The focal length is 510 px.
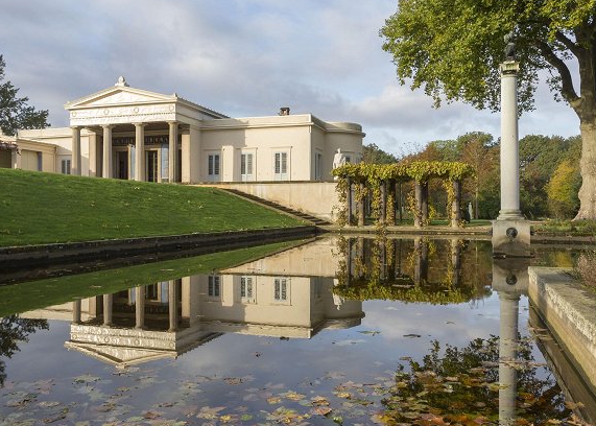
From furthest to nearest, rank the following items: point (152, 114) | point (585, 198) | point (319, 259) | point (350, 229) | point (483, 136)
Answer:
point (483, 136), point (152, 114), point (350, 229), point (585, 198), point (319, 259)

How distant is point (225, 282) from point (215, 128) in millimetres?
31887

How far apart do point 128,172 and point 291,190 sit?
15.3m

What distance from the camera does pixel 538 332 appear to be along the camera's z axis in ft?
22.0

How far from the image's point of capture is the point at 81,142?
42.5 m

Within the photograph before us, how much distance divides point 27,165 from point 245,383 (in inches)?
1690

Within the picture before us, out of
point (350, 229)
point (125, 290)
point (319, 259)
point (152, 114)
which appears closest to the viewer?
point (125, 290)

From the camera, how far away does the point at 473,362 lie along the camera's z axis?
5.40 m

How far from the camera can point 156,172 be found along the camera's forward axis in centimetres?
4168

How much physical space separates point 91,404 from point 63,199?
15589 millimetres

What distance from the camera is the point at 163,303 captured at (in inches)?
322

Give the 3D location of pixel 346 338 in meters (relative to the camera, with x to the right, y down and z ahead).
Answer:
(0.59, 1.56, 6.44)

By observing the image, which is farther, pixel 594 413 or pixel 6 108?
pixel 6 108

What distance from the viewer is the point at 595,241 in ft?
67.4

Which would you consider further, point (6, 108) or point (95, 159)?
point (6, 108)

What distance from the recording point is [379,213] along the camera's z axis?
30899mm

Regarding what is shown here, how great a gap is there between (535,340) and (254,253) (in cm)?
1136

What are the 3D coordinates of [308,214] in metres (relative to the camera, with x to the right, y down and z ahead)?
(0.68, 0.10, 34.29)

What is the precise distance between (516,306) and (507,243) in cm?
742

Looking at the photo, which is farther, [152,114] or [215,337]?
[152,114]

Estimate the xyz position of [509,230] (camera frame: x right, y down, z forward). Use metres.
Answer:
(6.20, 0.50, 15.28)

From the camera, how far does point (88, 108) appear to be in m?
39.0

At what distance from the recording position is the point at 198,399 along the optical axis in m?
4.25
